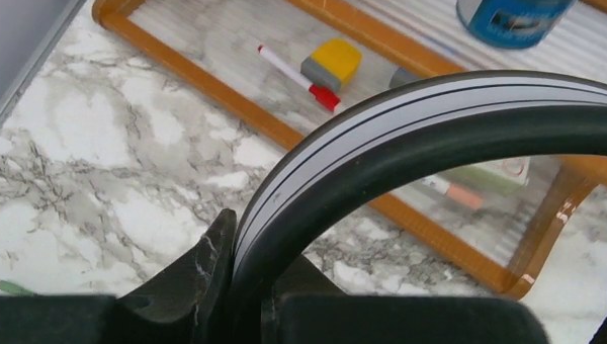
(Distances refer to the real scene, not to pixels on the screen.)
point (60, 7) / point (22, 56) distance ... 8.1 cm
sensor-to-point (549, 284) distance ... 39.7 cm
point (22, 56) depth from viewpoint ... 48.6 cm
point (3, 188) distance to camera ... 40.3 cm
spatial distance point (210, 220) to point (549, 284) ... 30.5 cm
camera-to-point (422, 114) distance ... 8.5 cm
